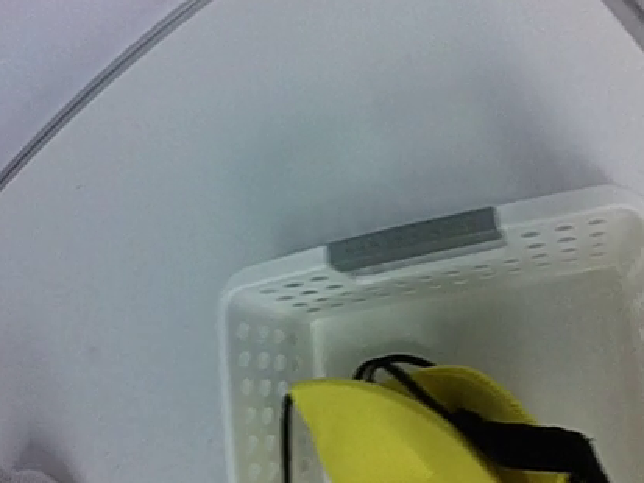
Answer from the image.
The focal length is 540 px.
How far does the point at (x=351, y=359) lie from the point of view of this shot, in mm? Maybe 313 millimetres.
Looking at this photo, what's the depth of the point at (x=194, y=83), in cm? Depth: 45.3 centimetres.
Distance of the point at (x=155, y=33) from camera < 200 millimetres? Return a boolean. False
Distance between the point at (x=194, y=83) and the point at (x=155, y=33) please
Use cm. Roughly 12.2 centimetres in a straight line.
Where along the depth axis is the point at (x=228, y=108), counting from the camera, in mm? 422 millimetres.
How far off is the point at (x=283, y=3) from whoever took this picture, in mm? Roughly 429 millimetres from the viewpoint.
